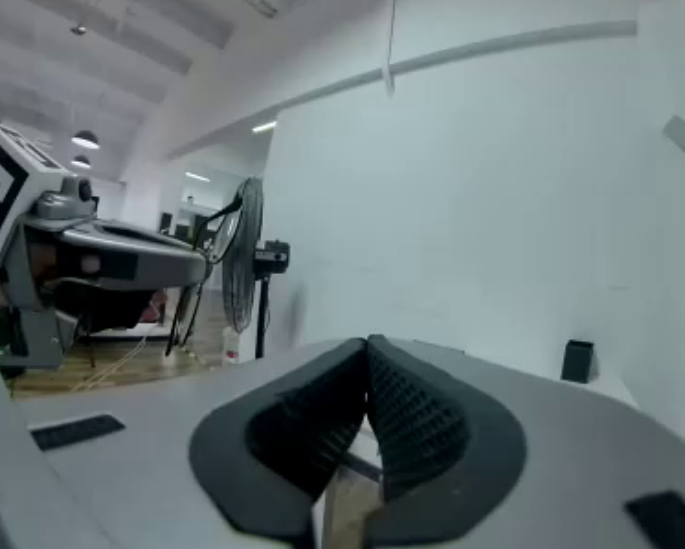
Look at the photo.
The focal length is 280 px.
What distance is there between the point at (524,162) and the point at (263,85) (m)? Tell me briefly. My estimate is 2.27 m.
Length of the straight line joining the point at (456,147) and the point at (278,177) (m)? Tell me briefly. Roughly 1.29 m.
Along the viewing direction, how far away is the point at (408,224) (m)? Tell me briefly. The camera is 1.26 m from the point at (408,224).
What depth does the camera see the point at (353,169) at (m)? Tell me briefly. The point at (353,169) sits about 1.47 m away.
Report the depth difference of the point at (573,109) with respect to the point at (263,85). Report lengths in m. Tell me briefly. Something like -1.31 m.
